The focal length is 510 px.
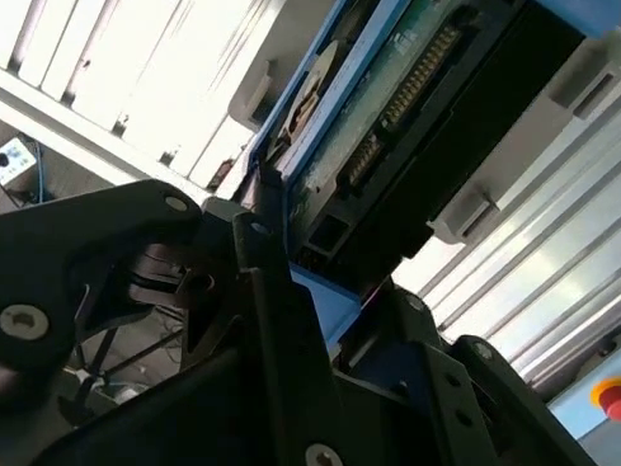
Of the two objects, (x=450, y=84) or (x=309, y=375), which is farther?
(x=450, y=84)

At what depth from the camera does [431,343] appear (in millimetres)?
117

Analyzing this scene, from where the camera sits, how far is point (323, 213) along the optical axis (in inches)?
4.92

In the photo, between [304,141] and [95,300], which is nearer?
[95,300]

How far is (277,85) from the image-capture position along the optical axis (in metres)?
0.340

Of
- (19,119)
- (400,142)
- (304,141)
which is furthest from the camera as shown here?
(19,119)

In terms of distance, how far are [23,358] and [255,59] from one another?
1.005ft

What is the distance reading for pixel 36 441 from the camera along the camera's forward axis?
61 millimetres

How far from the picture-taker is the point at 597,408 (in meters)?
0.458

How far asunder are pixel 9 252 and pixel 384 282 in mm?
89

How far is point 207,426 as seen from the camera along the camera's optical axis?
68 millimetres

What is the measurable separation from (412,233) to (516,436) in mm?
50

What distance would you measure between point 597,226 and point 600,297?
0.074 metres

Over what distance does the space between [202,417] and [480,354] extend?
0.247 ft

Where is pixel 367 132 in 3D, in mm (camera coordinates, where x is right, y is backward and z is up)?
(13, -120, 23)

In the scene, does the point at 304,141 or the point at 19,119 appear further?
the point at 19,119

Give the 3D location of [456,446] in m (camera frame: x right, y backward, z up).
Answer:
(0.023, -0.080, -0.034)

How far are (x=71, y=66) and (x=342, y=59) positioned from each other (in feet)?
0.816

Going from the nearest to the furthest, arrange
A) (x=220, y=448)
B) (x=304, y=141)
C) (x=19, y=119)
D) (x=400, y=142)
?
(x=220, y=448) → (x=400, y=142) → (x=304, y=141) → (x=19, y=119)

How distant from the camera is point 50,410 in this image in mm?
65

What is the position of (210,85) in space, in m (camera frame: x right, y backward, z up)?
(-0.070, -0.350, 0.102)

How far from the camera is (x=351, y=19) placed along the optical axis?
18.3cm

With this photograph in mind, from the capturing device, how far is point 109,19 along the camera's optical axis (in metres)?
0.327
